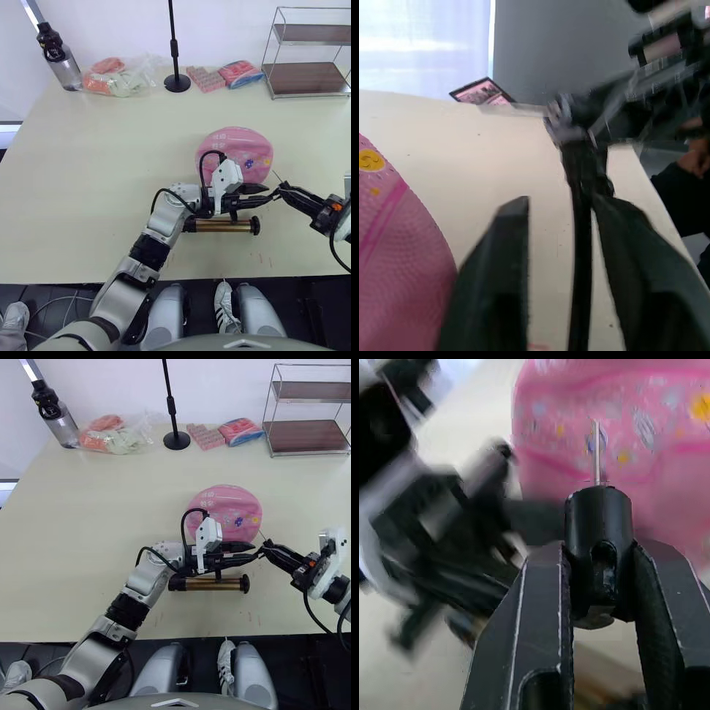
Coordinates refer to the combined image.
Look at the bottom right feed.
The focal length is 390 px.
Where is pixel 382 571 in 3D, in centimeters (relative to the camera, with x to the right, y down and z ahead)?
(-6.6, 1.6, 17.5)

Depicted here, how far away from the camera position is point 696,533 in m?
0.174

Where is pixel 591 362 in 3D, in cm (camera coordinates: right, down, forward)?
(3.0, -9.1, 20.3)

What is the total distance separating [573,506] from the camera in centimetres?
9.6

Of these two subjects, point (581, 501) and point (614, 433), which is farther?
point (614, 433)

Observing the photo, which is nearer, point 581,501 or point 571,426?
point 581,501

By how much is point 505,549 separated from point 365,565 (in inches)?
2.50

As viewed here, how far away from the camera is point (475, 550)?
0.578ft

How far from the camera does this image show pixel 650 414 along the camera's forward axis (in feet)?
0.649

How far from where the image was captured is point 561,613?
6.7 centimetres

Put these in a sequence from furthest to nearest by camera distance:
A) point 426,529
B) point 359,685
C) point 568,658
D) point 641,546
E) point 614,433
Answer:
point 359,685 → point 614,433 → point 426,529 → point 641,546 → point 568,658

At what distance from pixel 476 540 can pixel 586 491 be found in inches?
3.61

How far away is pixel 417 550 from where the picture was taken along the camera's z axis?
163 millimetres

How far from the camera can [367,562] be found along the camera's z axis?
173mm

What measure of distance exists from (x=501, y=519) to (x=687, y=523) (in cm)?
8.6

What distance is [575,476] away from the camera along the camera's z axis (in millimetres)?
237

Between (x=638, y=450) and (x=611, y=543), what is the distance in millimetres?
133
